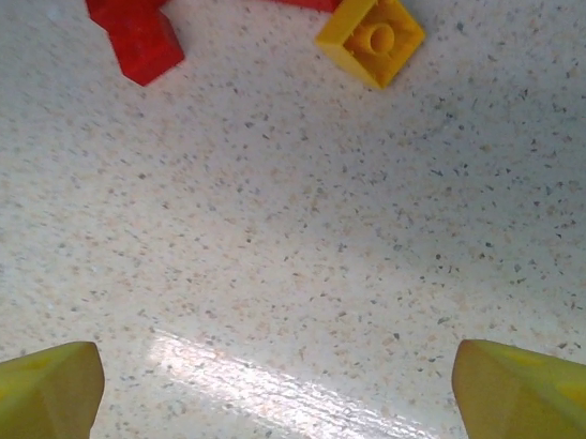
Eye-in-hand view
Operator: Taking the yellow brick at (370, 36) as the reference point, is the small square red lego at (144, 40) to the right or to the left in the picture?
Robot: left
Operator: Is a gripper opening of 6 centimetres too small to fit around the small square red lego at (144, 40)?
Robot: no
